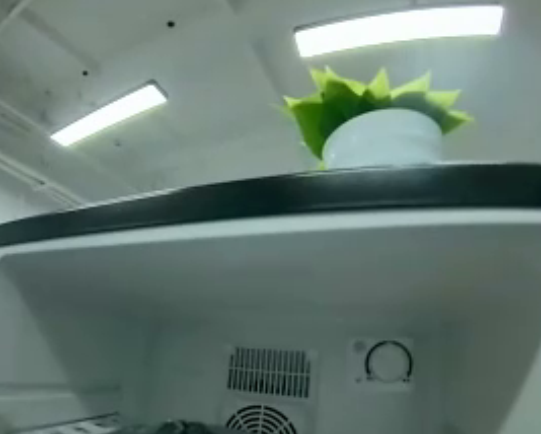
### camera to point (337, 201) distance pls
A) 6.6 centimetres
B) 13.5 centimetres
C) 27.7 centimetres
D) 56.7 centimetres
B

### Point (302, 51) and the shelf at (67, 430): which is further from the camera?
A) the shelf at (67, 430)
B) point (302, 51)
B

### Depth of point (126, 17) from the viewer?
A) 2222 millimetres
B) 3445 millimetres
A

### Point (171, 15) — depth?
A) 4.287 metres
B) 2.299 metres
B

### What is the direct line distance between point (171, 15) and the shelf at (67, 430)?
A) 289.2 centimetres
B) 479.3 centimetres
A

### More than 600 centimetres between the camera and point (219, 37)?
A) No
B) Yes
A

